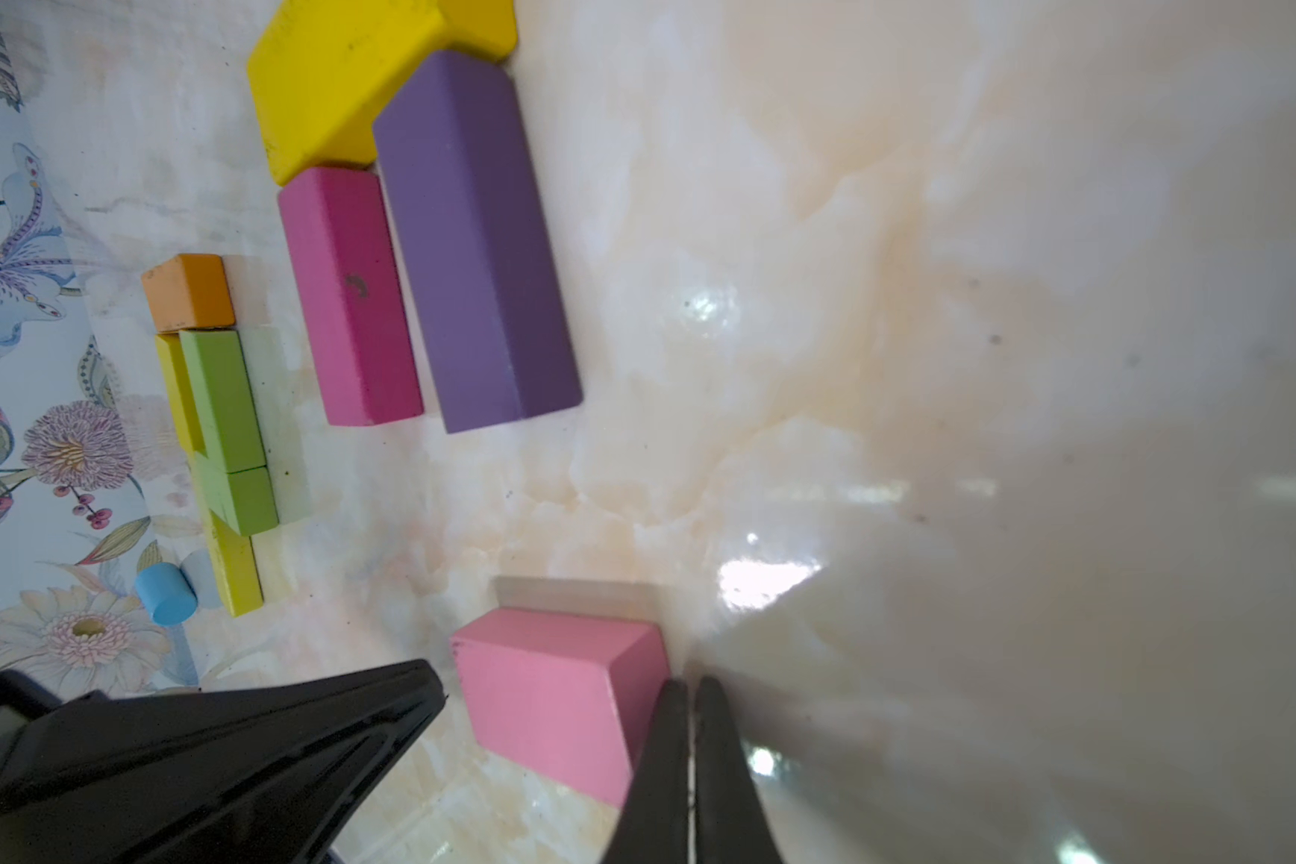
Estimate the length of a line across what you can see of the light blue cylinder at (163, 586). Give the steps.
True size ≈ 5.6 cm
Edge pixels: (153, 565), (181, 623)
Size in the image = √((181 - 153)² + (623 - 565)²) = 64 px
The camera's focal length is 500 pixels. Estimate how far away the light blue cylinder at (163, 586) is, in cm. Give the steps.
Depth = focal length · true size / size in the image = 500 · 5.6 / 64 = 43.8 cm
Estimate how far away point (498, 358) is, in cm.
9.2
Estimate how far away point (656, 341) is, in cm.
9.0
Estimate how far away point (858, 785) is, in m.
0.084
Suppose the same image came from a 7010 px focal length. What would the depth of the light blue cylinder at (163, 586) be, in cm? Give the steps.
Depth = focal length · true size / size in the image = 7010 · 5.6 / 64 = 613.4 cm
